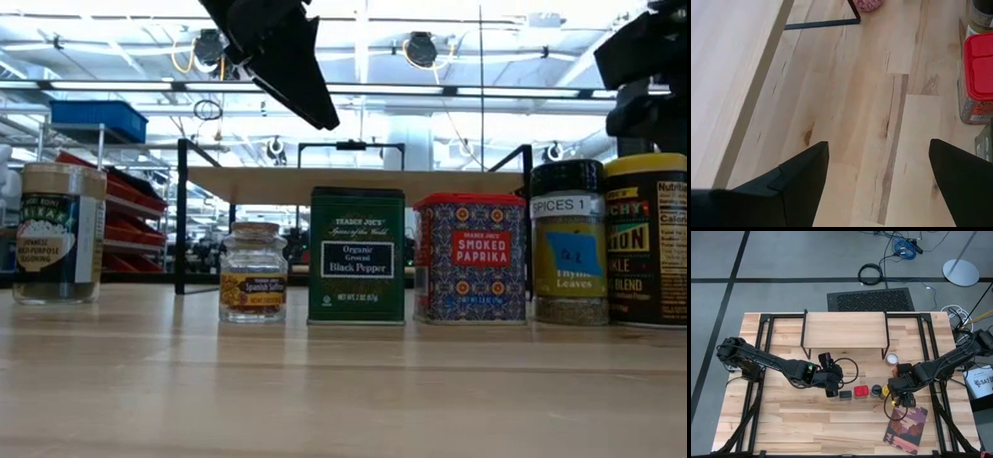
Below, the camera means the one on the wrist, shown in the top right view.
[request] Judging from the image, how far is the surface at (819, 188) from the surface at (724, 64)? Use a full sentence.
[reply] A straight line from the surface at (819, 188) to the surface at (724, 64) would be 17.3 cm long.
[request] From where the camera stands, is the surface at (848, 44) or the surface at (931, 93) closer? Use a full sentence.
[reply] Checking the surface at (848, 44) against the surface at (931, 93), the one with less depth is the surface at (931, 93).
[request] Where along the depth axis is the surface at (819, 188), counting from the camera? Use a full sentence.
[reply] The z-distance from the camera to the surface at (819, 188) is 9.2 cm.
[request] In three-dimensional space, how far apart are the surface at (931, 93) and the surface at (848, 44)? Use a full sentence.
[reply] Measured point to point, the surface at (931, 93) and the surface at (848, 44) are 16.3 cm apart.
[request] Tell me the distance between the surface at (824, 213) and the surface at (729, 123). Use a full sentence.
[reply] The real-world distance between the surface at (824, 213) and the surface at (729, 123) is approximately 16.6 cm.
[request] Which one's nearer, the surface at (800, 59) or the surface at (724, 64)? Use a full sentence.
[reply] When the surface at (800, 59) and the surface at (724, 64) are compared by distance to the camera, the closer is the surface at (724, 64).
